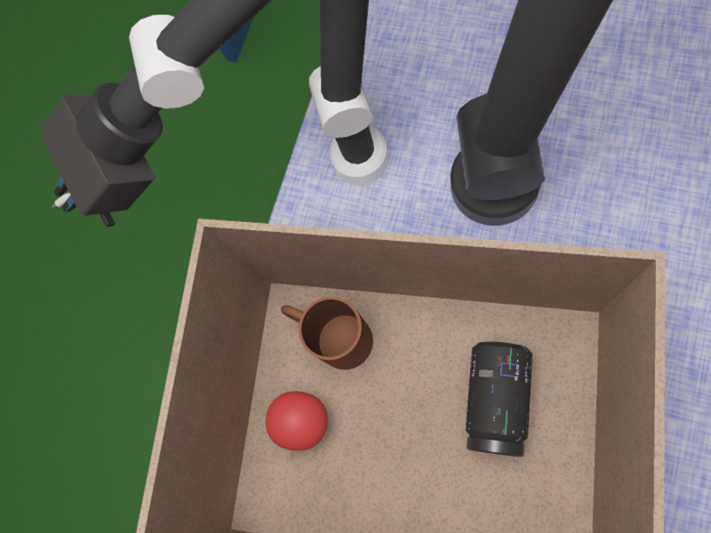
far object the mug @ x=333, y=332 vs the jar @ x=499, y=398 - the mug
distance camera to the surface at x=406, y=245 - 55.6 cm
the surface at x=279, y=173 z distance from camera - 166.6 cm
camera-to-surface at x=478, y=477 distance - 68.8 cm
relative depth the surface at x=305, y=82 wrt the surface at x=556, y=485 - 105.4 cm
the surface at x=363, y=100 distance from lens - 64.5 cm
